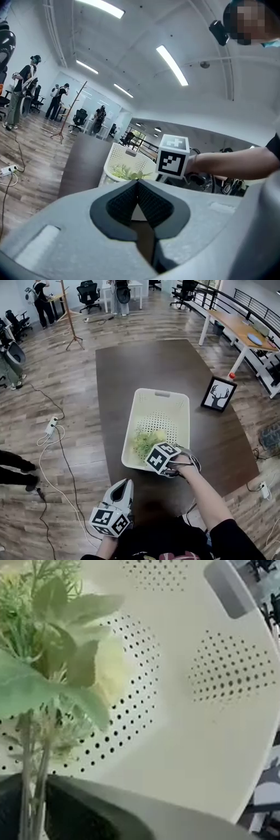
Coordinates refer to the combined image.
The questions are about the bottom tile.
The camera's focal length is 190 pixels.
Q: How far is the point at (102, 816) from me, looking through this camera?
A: The z-distance from the camera to the point at (102, 816) is 0.072 m.
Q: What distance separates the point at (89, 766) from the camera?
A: Relative to the camera, the point at (89, 766) sits at a depth of 0.205 m.
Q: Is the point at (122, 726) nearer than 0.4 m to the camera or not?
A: Yep.
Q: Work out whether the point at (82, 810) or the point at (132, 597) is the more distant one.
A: Depth comparison of the point at (82, 810) and the point at (132, 597): the farther is the point at (132, 597).
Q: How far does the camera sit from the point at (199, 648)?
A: The point at (199, 648) appears at a camera distance of 0.282 m.
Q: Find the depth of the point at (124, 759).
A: The estimated depth of the point at (124, 759) from the camera is 0.233 m.
